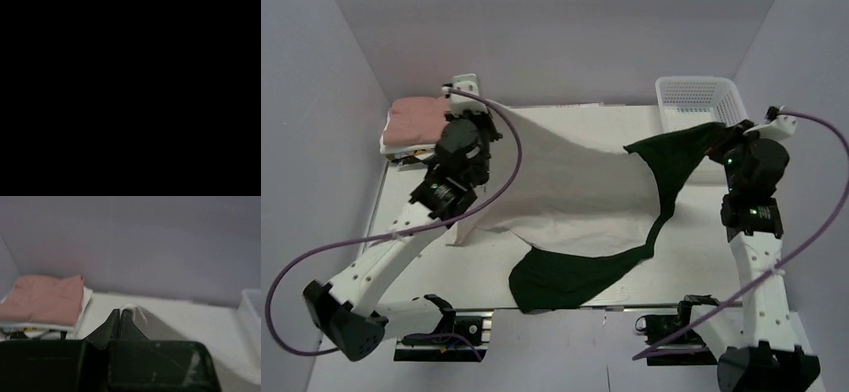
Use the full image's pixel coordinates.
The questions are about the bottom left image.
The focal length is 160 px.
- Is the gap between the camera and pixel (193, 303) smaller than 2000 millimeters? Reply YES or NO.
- YES
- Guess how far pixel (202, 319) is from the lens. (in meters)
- Pixel (202, 319) sits about 0.666 meters away.
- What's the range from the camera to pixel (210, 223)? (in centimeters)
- Looks like 47.7 centimeters.
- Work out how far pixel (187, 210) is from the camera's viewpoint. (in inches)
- Depth: 17.9 inches.
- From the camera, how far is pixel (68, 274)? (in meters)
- The camera is 0.666 meters from pixel (68, 274).
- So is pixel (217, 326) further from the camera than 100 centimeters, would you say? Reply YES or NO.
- NO
